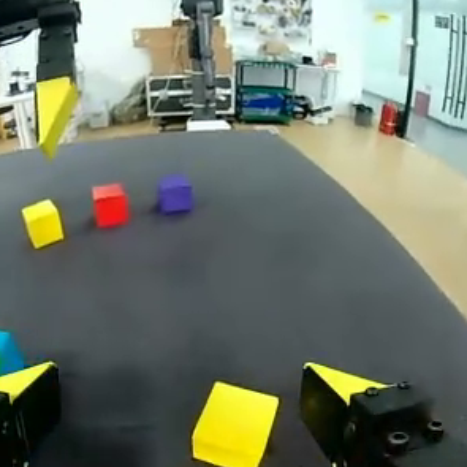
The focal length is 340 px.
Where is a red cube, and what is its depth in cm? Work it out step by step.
Position in the image: (110, 198)
Edges: (108, 186), (114, 225)
Apparent span = sqrt((114 - 108)^2 + (225 - 186)^2) = 39 px
Actual span ≈ 3.8 cm
Depth = focal length * actual span / apparent span = 340 * 3.8 / 39 = 33.1 cm
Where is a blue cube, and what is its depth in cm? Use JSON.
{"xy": [11, 361], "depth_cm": 16.5}
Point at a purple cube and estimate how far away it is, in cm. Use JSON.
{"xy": [173, 190], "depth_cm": 32.6}
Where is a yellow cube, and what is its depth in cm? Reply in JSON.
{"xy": [236, 420], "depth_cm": 12.9}
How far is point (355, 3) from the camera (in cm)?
338.1
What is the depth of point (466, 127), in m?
2.52
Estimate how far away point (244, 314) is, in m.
0.22
